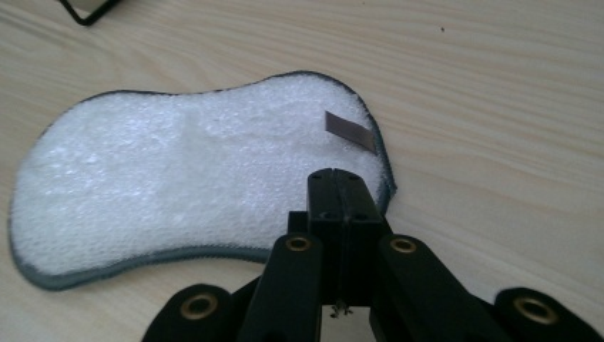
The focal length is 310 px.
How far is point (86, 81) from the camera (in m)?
0.185
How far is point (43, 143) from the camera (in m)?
0.156
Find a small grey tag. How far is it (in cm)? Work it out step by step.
Location: (342, 127)
Endpoints: (325, 119), (373, 142)
Size in the image = √((373 − 325)² + (142 − 119)²) = 53 px
Physical size ≈ 2.7 cm
Depth = focal length × physical size ÷ size in the image = 310 × 2.7 ÷ 53 = 15.8 cm
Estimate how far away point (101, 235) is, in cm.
13.0
